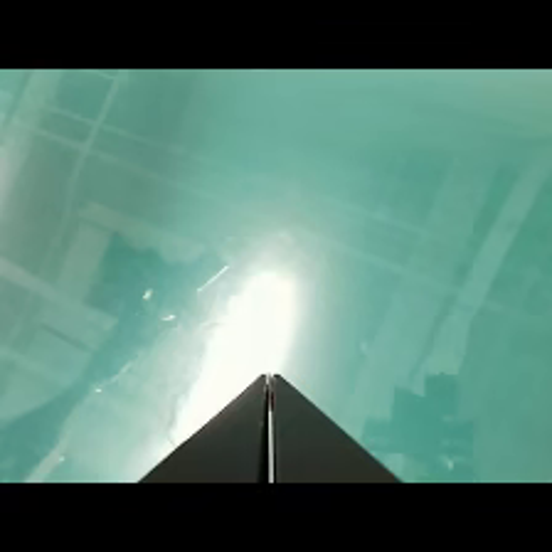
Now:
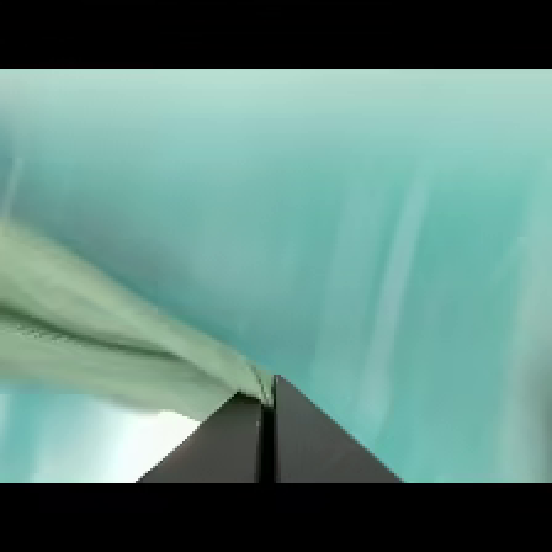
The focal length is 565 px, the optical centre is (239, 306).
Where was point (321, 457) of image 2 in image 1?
on the gripper
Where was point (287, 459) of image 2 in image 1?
on the gripper
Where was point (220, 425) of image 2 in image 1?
on the gripper
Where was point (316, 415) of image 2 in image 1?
on the gripper
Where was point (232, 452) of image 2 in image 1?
on the gripper
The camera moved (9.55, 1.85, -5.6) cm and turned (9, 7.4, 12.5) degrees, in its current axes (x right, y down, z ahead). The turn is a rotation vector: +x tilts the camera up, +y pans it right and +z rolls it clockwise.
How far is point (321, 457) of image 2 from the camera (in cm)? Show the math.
Same point in image 1: it moves with the camera, so can't triangulate
Estimated depth ~ 11.5 cm
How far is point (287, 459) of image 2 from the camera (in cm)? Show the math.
Same point in image 1: it moves with the camera, so can't triangulate
Estimated depth ~ 12.5 cm
